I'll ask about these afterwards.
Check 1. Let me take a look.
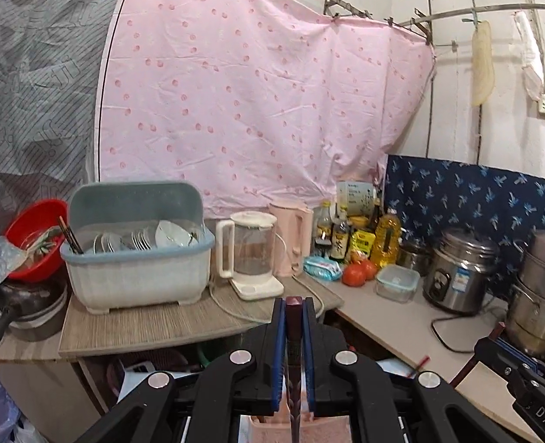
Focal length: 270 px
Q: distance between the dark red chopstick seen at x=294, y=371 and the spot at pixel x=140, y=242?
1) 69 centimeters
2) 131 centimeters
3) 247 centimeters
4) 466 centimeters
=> 1
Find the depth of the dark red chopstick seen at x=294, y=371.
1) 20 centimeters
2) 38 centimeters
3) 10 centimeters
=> 3
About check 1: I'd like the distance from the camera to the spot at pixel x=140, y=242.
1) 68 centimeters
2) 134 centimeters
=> 1
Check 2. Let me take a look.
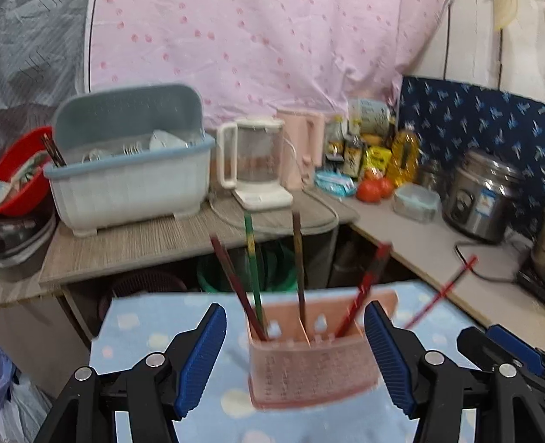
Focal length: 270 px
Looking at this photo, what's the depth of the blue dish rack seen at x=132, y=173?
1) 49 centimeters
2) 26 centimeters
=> 1
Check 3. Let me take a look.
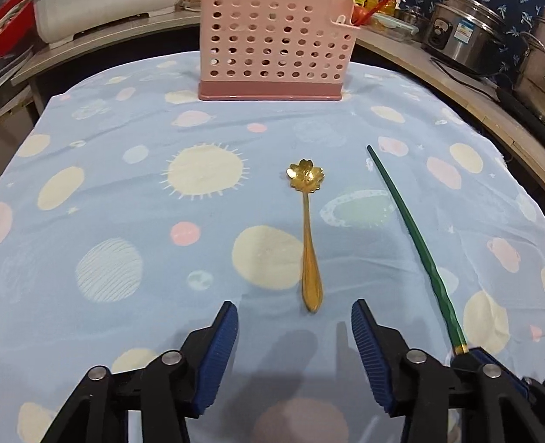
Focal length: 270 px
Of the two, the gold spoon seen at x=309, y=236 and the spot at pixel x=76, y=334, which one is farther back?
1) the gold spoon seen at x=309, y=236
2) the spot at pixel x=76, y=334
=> 1
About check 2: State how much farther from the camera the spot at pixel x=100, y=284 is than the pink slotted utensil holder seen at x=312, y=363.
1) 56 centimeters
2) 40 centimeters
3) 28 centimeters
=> 2
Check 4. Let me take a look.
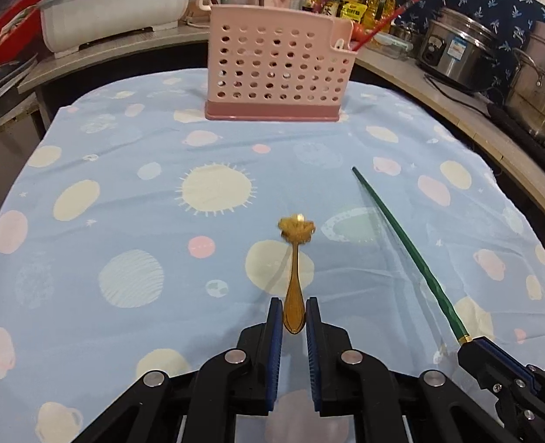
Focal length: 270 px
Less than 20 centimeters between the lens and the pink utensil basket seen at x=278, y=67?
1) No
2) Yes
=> 1
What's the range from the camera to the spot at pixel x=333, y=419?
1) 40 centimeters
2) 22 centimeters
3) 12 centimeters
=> 3
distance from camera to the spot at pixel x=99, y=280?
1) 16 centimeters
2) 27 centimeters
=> 1
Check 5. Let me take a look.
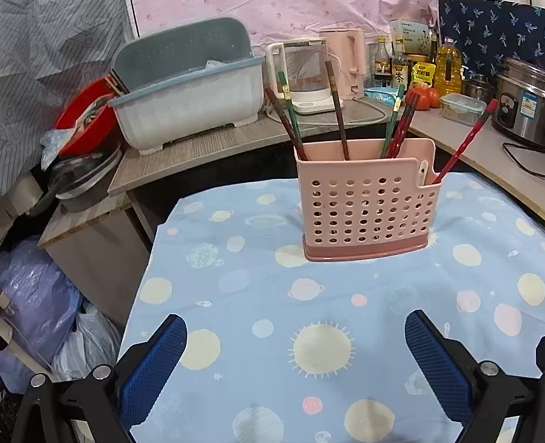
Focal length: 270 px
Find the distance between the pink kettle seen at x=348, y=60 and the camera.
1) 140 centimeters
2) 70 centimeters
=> 2
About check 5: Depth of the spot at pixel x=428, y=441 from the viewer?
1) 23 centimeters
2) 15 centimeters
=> 2
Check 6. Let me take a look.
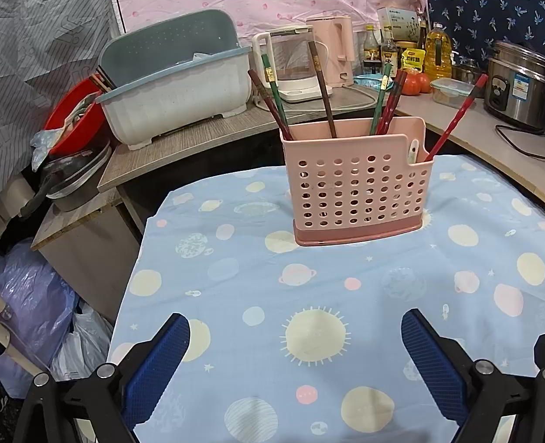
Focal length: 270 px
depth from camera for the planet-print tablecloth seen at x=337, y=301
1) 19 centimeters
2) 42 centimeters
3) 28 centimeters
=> 3
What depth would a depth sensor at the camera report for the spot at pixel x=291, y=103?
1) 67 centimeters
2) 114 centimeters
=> 1
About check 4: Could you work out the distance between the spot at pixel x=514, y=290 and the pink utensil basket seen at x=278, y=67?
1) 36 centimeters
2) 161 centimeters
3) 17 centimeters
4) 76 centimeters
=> 1
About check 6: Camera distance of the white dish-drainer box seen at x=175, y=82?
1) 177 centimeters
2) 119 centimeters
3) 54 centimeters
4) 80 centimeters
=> 3
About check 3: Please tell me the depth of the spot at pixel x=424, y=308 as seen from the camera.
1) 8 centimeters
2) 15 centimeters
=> 2
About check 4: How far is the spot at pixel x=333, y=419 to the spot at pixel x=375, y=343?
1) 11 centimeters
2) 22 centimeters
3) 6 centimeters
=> 3
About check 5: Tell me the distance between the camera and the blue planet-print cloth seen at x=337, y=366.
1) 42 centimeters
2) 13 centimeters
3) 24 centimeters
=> 3
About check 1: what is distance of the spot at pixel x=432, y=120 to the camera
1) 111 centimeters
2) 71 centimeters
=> 1
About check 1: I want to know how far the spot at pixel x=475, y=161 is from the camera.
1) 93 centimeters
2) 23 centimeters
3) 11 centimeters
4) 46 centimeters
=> 1
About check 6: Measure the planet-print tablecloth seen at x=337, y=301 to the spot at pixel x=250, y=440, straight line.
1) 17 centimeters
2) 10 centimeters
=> 1
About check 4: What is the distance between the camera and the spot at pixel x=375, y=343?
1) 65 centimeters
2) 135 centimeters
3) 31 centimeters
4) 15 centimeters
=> 4
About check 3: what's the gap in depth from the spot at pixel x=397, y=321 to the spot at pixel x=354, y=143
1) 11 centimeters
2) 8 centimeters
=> 1
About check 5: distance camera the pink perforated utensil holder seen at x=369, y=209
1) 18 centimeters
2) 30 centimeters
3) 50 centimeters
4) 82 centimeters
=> 2
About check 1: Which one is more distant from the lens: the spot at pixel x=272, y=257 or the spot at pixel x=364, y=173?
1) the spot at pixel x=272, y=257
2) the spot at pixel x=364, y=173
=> 2
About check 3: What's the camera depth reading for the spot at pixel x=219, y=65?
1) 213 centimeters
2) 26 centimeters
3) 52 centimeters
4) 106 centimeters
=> 2
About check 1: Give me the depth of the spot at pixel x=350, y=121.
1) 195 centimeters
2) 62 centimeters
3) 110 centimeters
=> 3
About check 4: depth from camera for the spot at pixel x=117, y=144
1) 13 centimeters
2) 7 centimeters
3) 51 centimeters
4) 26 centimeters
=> 4
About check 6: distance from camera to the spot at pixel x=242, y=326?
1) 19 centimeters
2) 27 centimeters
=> 2
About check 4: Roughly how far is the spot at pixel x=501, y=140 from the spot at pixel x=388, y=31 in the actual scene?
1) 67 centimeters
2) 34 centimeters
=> 1
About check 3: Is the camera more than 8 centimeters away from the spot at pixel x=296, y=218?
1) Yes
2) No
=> 1
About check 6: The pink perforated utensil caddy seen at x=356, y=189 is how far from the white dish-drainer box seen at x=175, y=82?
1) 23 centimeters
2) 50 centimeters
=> 2
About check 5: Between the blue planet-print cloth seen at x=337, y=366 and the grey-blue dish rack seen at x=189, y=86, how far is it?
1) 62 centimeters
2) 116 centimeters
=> 1
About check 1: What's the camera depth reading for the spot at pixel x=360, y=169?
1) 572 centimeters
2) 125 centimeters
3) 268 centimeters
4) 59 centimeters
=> 2
